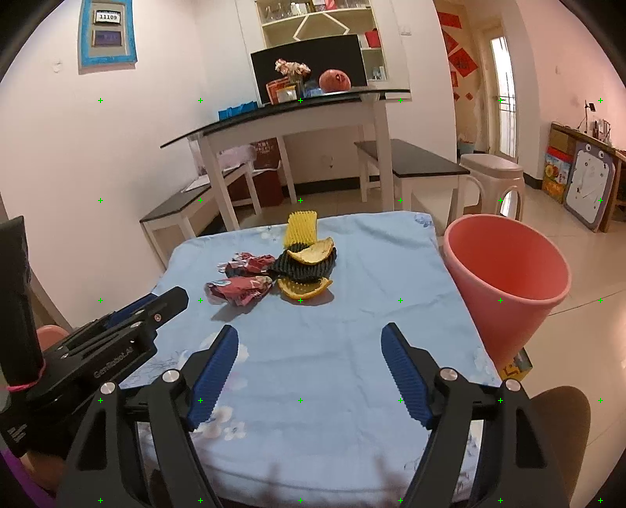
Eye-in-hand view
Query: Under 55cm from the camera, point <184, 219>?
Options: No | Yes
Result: No
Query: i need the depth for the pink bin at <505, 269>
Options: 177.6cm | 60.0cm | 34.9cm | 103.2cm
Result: 34.9cm
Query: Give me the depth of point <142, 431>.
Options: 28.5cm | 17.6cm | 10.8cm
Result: 17.6cm
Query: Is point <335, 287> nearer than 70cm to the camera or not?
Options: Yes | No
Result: Yes
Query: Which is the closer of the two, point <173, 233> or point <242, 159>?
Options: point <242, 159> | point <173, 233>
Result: point <173, 233>
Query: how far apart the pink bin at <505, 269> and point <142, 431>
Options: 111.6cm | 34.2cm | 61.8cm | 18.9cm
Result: 61.8cm
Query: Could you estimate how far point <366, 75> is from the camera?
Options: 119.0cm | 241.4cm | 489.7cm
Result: 119.0cm
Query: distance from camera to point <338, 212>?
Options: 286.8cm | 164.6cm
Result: 164.6cm
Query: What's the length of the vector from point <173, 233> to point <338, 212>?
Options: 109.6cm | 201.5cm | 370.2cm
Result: 109.6cm
